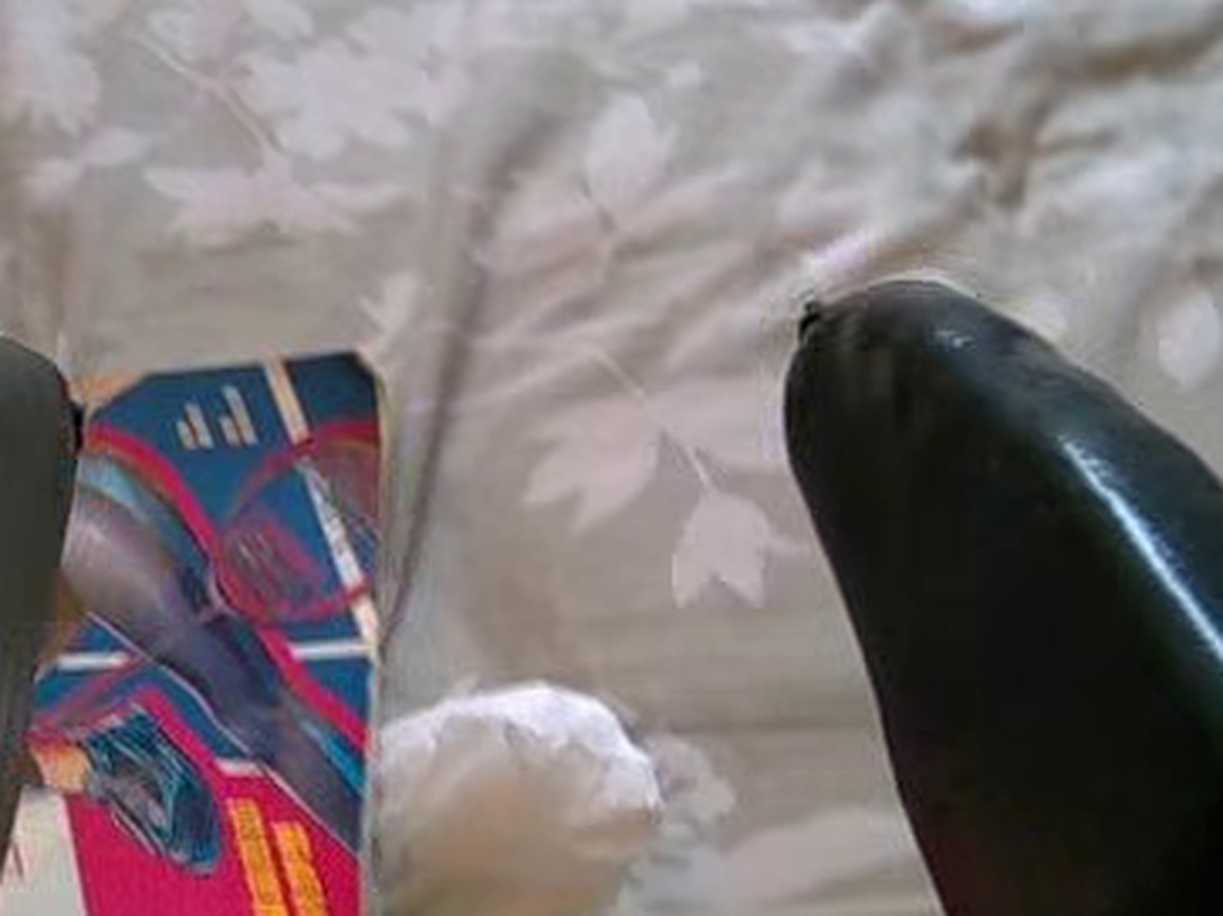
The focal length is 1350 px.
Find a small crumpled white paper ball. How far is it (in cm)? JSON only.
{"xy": [508, 826], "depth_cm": 28.0}
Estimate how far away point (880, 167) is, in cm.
38.8
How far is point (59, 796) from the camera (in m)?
0.289
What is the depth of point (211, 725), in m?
0.295
